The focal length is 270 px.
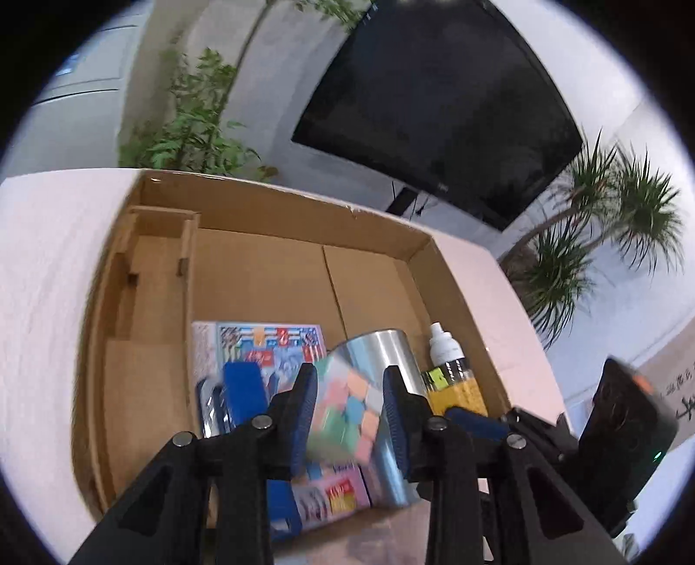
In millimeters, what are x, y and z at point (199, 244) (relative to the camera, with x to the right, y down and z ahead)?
(-167, -60, 265)

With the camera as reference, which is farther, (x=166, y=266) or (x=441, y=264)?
(x=441, y=264)

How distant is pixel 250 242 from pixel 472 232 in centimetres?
134.9

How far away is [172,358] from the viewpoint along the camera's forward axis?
0.164 m

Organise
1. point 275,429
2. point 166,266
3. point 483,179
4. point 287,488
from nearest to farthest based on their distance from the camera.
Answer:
point 275,429, point 287,488, point 166,266, point 483,179

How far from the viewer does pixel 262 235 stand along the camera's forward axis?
320 millimetres

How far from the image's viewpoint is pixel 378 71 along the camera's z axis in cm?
45.8

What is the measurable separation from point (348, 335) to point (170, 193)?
0.851 feet

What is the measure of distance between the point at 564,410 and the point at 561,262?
810 mm

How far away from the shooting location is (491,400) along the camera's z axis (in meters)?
0.300

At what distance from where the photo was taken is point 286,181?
0.940 metres

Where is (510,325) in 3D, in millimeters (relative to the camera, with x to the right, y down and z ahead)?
(421, 71, 600)

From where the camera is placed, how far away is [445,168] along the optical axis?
0.759 meters

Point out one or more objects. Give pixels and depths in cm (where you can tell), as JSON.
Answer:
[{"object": "cardboard box", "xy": [261, 278], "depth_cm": 29.0}, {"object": "pastel puzzle cube", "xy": [343, 409]}, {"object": "steel tumbler", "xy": [391, 361]}]

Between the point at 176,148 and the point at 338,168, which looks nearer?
the point at 176,148

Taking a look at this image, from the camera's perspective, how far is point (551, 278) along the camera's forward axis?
103.3 cm

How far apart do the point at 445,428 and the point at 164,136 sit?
2.802 ft

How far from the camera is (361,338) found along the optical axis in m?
0.226
